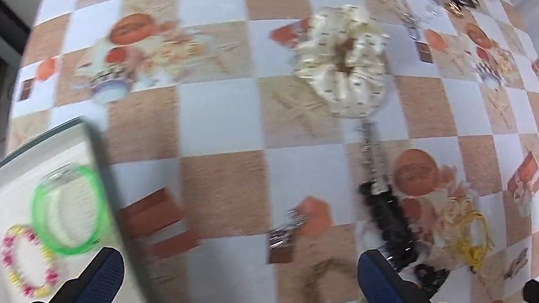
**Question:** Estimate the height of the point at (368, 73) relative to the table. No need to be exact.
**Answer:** 2 cm

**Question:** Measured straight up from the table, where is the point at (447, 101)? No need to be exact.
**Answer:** 0 cm

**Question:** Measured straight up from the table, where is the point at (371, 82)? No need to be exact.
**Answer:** 2 cm

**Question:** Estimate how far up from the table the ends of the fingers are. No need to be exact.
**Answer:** 8 cm

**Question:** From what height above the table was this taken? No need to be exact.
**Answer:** 21 cm

